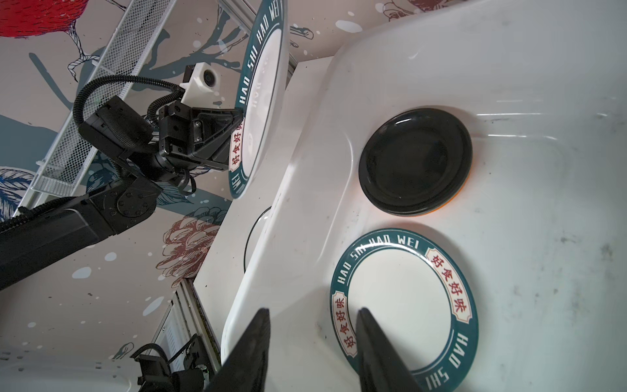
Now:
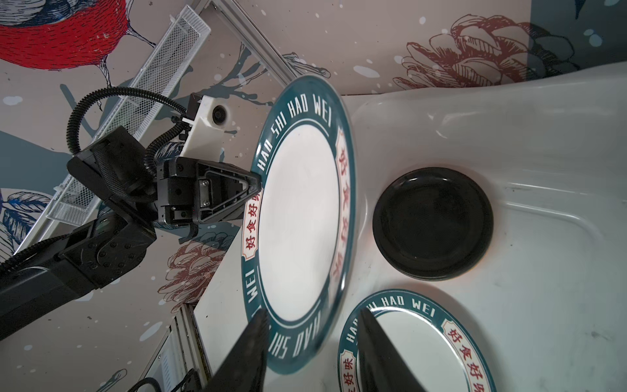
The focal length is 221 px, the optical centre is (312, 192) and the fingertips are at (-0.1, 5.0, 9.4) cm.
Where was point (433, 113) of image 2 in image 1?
[407, 43]
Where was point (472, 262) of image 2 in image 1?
[451, 192]
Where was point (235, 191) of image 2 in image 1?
[223, 126]
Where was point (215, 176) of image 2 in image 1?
[206, 119]
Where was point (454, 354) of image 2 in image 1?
[436, 277]
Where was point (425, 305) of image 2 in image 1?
[409, 239]
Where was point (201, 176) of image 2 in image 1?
[195, 118]
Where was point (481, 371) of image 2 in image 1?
[461, 288]
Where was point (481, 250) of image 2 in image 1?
[460, 178]
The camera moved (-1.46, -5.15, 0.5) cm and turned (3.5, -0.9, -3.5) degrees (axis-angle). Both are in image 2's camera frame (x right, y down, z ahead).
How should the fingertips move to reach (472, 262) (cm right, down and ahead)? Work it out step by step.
In image 1: (451, 192)
Lens distortion: small, but non-square pixels can throw off triangulation
Depth ≈ 25.4 cm
Right of the camera ≈ 18.4 cm
Down from the camera ≈ 7.5 cm
From the fingertips = (right, down, depth) - fingertips = (18.4, 7.5, 25.4) - (-0.1, 5.0, 9.4) = (18.5, 2.5, 16.0) cm
Between the fingers? no
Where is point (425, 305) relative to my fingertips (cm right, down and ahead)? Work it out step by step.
In image 1: (409, 239)
Lens distortion: small, but non-square pixels can throw off triangulation
Depth ≈ 27.7 cm
Right of the camera ≈ 14.2 cm
Down from the camera ≈ 13.3 cm
From the fingertips = (right, down, depth) - fingertips = (14.2, 13.3, 27.7) - (-0.1, 5.0, 9.4) = (14.3, 8.3, 18.3) cm
Between the fingers? no
